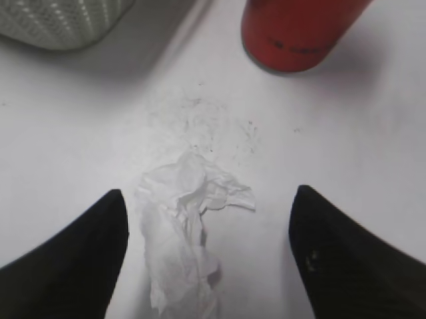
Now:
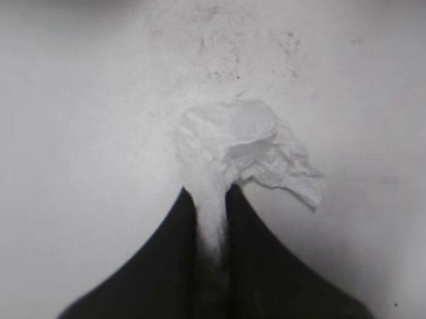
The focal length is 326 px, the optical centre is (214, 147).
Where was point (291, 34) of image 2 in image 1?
[251, 122]
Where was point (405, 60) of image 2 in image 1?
[331, 146]
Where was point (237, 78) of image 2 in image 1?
[211, 151]
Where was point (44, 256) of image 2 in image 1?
hidden
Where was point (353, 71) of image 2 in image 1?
[294, 152]
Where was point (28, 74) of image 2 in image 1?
[53, 137]
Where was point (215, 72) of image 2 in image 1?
[195, 145]
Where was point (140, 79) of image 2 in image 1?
[138, 146]
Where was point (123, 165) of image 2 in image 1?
hidden
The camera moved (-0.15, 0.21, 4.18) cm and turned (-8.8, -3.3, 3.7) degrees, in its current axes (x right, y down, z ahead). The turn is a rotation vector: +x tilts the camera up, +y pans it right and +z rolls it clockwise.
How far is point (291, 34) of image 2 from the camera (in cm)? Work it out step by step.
Match in image 1: (251, 122)
Lens distortion: small
Corrected for the turn = (251, 122) rotated by (8.8, 3.3, -3.7) degrees = (268, 67)
Shift in y = 67 - 34 = 33 px
Pixels from centre = 67 - 147 = -80 px
Depth = (focal length * move down - pixels from centre * move ahead) / shift = (326 * 0.21 - (-80) * 4.18) / 33 = (68.46 - (-334.4)) / 33 = 402.86 / 33 = 12.2 cm
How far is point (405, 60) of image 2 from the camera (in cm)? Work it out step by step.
Match in image 1: (331, 146)
Lens distortion: small
Corrected for the turn = (331, 146) rotated by (8.8, 3.3, -3.7) degrees = (353, 86)
Shift in x = 353 - 405 = -52 px
Pixels from centre = 353 - 214 = 139 px
Depth = (focal length * move right - pixels from centre * move ahead) / shift = (326 * (-0.15) - 139 * 4.18) / (-52) = (-48.9 - 581.02) / (-52) = -629.92 / (-52) = 12.1 cm
